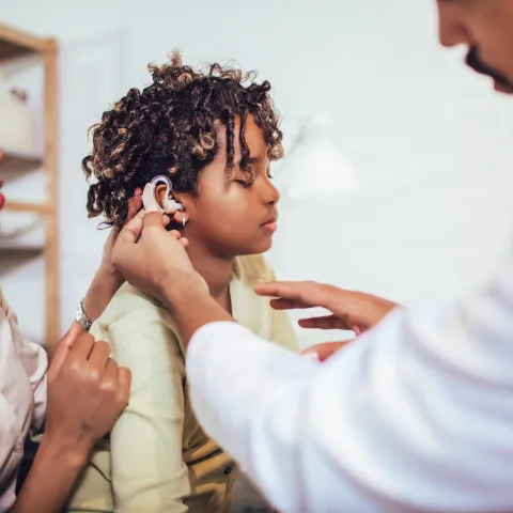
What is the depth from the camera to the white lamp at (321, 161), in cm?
102.6
